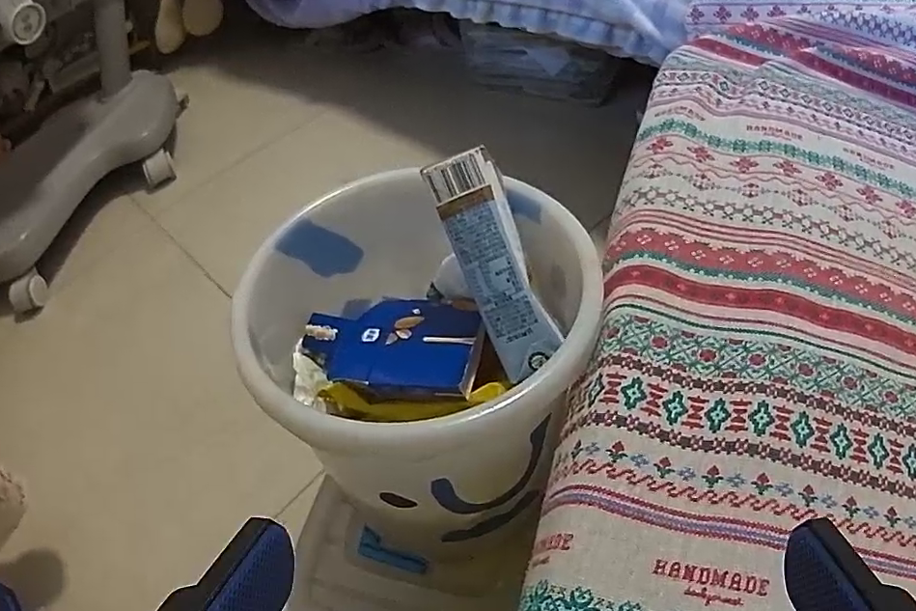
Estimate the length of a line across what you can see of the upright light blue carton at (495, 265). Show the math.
Actual size ≈ 3.1 cm
Opposite edges: (463, 278), (524, 255)
Size in pixels = √((524 − 463)² + (278 − 255)²) = 65 px
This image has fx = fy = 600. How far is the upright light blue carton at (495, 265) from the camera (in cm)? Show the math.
Distance from the camera = focal length × actual size ÷ size in pixels = 600 × 3.1 ÷ 65 = 28.6 cm
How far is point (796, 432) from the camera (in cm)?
21.2
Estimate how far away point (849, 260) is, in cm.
27.4
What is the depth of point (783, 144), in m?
0.344
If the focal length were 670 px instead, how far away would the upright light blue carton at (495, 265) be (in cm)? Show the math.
Distance from the camera = focal length × actual size ÷ size in pixels = 670 × 3.1 ÷ 65 = 32.0 cm
